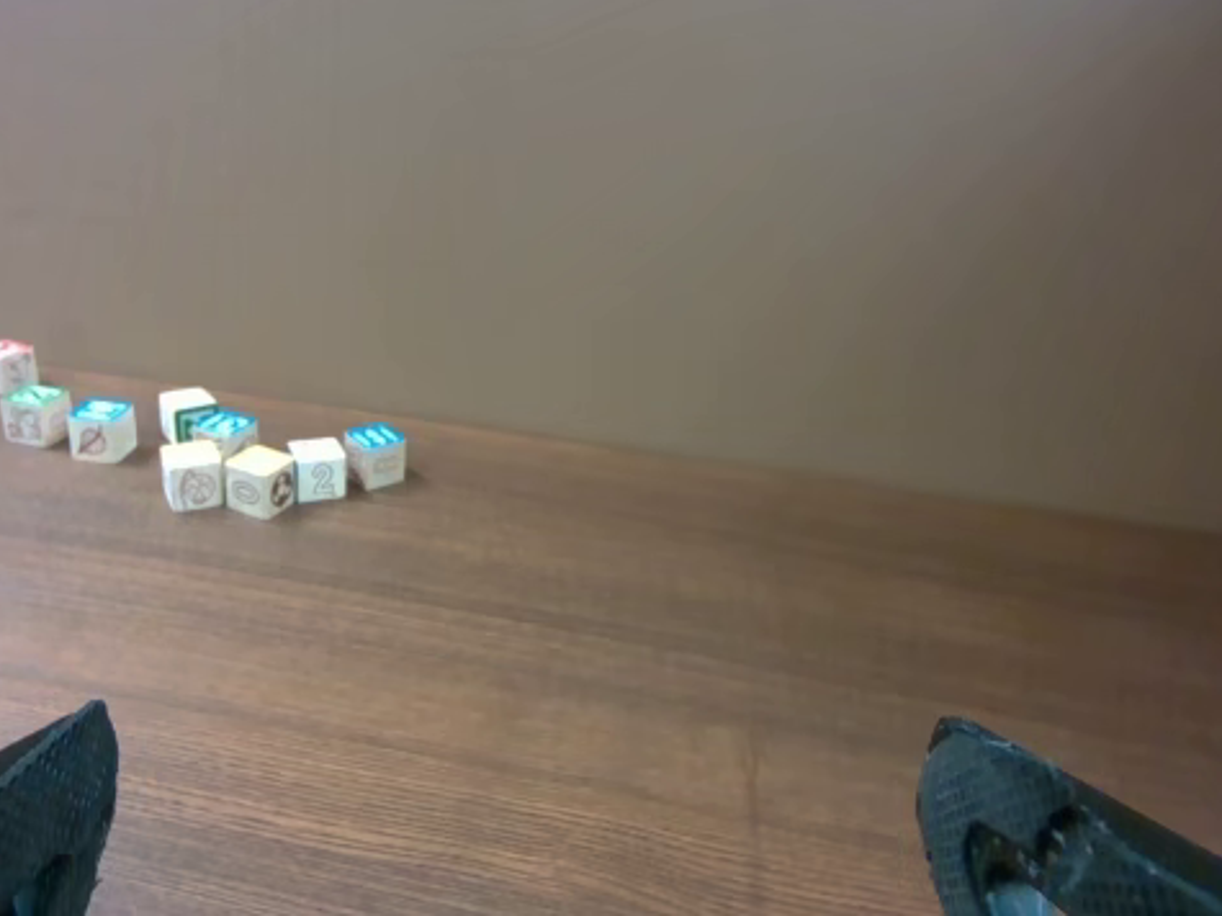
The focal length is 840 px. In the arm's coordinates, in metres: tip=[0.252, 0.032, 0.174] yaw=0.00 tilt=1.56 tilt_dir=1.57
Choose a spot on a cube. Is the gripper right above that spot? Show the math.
Cube: pixel (261, 467)
Spot straight below the gripper: below the picture
Offset right in the picture ≈ -0.137 m
Offset up in the picture ≈ 0.364 m
Picture right, in the arm's axes = (cos(yaw), sin(yaw)) = (cos(0.00), sin(0.00)) = (1.000, 0.000)
Picture up, in the arm's axes = (-sin(yaw), cos(yaw)) = (0.000, 1.000)
Move = offset right × picture right + offset up × picture up = -0.137 × (1.000, 0.000) + 0.364 × (0.000, 1.000) = (-0.137, 0.364) m
Goal = tip + move = (0.252, 0.032) + (-0.137, 0.364) = (0.115, 0.396) m
Distance to move = √((-0.137)² + 0.364²) = 0.389 m
Lined up (within 0.02 m)? 0.389 ≥ 0.02, so no
